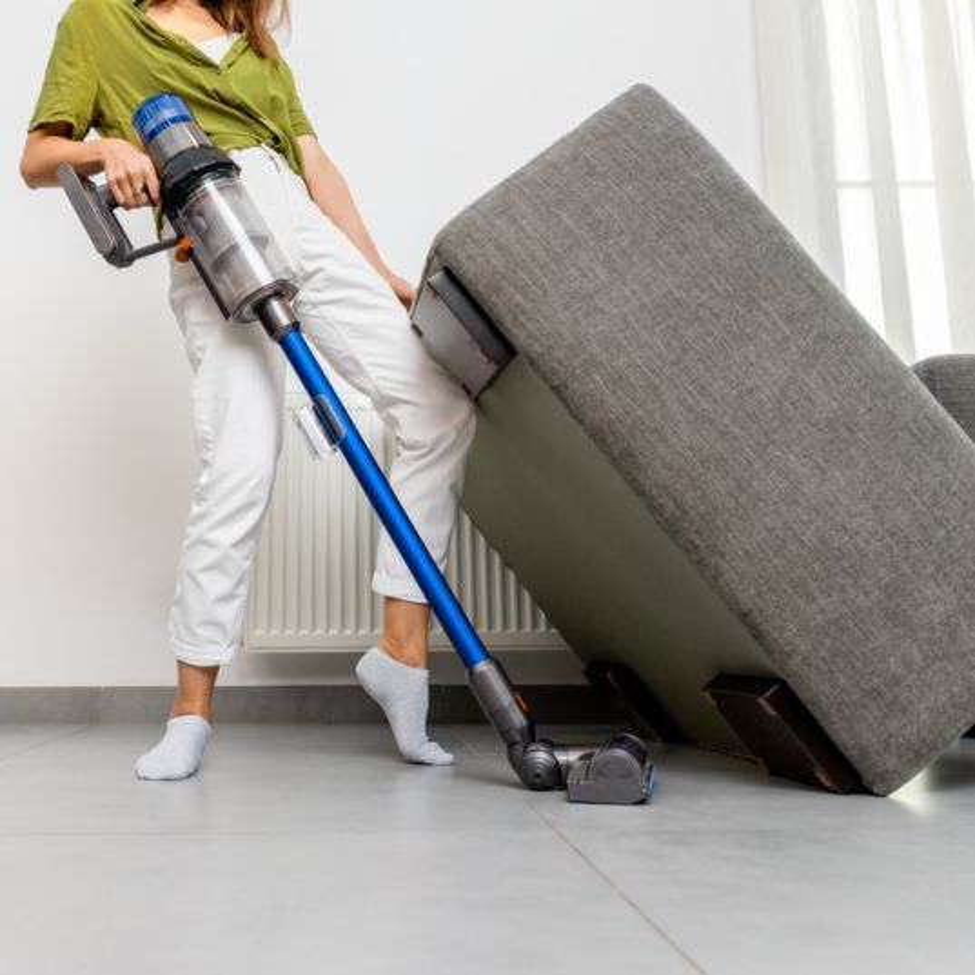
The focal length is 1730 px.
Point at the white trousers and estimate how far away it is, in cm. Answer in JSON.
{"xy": [256, 413], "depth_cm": 254.8}
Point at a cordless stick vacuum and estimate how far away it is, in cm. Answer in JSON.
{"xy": [325, 422], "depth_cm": 243.2}
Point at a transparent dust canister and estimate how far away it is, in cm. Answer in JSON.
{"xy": [235, 247], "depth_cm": 243.1}
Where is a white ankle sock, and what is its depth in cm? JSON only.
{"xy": [402, 705], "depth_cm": 250.9}
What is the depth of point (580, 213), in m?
2.17
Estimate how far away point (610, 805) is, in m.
2.14
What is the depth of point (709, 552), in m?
2.10
